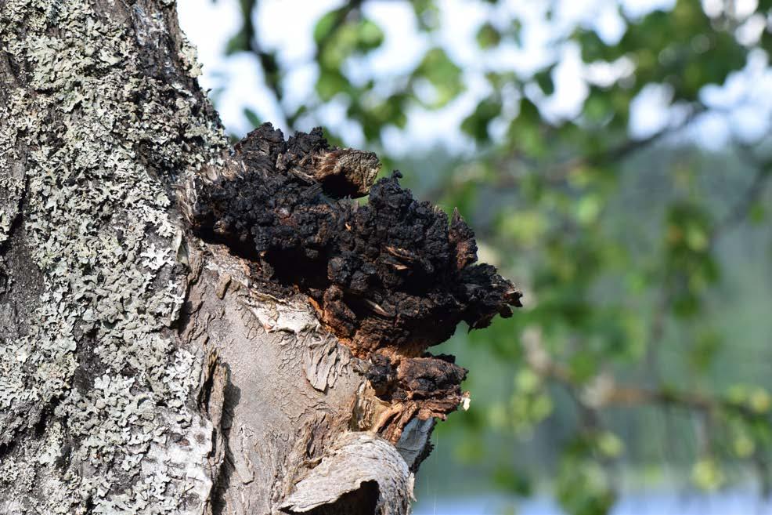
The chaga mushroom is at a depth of 0.719 metres.
